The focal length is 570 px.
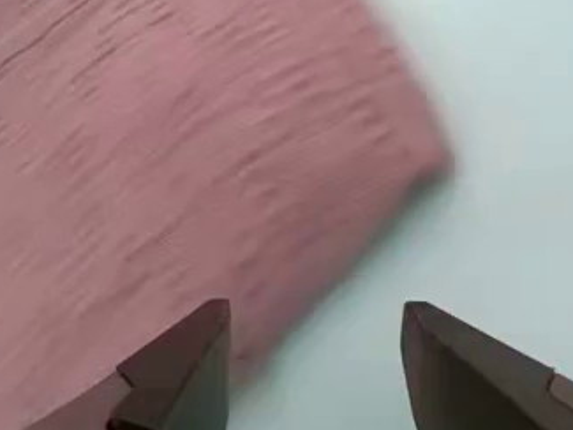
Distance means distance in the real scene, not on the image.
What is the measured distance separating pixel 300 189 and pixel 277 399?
63mm

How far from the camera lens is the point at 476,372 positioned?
77mm

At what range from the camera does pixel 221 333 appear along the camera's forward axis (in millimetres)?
88

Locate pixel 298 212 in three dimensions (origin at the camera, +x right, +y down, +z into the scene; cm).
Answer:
(0.3, -0.1, 17.4)

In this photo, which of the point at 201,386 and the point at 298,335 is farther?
the point at 298,335

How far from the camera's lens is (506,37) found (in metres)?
0.17

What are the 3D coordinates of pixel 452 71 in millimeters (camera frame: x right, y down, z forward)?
(50, -44, 177)

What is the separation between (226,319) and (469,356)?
0.04 m

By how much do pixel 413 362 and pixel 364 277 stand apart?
0.06 meters

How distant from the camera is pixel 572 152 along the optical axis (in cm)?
15.6

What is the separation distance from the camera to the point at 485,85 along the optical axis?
0.562ft

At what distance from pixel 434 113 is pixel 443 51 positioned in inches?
0.86

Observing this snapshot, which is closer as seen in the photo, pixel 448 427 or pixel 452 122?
pixel 448 427

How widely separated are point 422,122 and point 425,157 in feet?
0.04

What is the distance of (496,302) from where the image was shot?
0.487 ft

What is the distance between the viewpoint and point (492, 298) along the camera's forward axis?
149mm

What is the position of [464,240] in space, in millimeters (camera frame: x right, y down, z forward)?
(48, 7, 157)

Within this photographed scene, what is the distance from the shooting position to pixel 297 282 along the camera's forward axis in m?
0.17

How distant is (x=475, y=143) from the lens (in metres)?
0.17

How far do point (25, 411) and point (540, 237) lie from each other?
16.7cm
